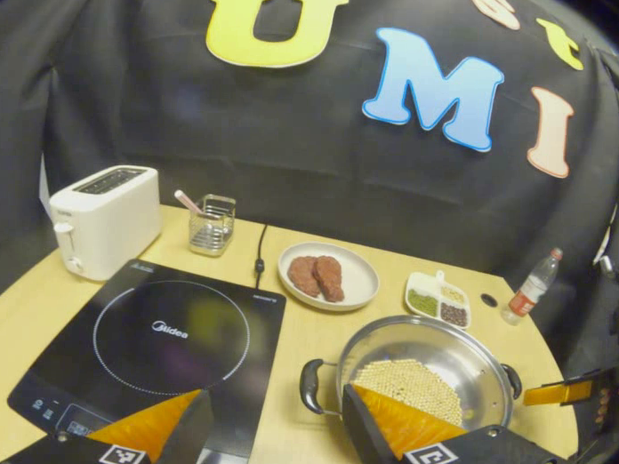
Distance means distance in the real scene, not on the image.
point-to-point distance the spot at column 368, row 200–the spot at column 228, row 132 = 416 millimetres.
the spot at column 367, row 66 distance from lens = 576 millimetres.
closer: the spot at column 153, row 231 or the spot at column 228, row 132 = The spot at column 153, row 231.
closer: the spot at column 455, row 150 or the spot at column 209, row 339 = The spot at column 209, row 339.
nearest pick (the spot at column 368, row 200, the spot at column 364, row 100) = The spot at column 364, row 100.
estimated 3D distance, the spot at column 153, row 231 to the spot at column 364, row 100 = 606 millimetres.
